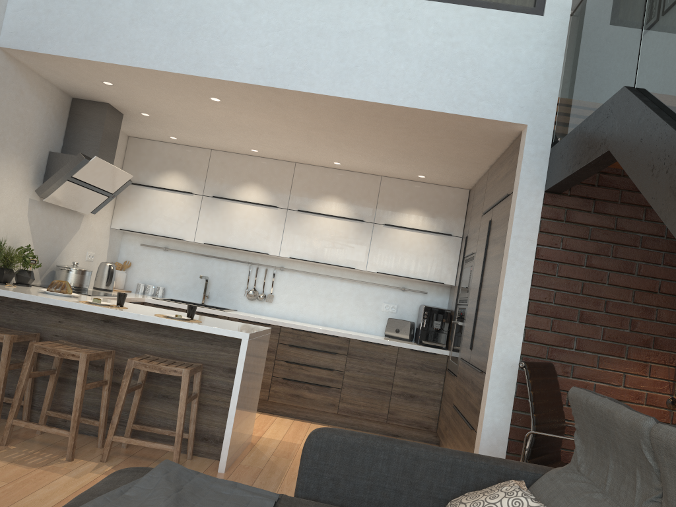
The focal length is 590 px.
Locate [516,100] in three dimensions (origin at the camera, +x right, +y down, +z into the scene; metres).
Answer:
(1.10, -0.94, 3.62)

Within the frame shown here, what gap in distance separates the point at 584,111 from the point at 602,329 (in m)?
1.28

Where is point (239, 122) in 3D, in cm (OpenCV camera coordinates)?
(-79, -105, 468)

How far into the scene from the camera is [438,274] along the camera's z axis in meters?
5.62

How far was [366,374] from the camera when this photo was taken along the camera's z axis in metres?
5.32

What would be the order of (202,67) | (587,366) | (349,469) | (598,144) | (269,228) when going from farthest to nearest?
(269,228) → (202,67) → (587,366) → (598,144) → (349,469)

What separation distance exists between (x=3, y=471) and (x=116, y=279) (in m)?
3.12

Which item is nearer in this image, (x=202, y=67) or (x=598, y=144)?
(x=598, y=144)

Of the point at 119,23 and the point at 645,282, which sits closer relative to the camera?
the point at 645,282

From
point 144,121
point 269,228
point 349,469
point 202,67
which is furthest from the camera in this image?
point 269,228

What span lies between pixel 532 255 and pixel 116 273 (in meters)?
4.18

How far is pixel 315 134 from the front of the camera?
4.65m

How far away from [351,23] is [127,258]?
144 inches

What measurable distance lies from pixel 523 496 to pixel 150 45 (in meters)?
3.37

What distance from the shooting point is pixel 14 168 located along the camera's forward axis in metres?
4.21

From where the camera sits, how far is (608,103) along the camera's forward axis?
269 centimetres

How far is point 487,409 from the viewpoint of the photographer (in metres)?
3.47

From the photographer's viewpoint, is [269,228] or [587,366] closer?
[587,366]

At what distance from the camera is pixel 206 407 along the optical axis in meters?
3.79

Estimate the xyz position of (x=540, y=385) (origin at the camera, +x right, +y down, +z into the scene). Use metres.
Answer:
(1.10, 0.71, 3.16)

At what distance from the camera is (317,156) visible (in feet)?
17.7

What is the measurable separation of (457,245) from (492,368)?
2285 millimetres

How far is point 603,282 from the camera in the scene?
11.5ft
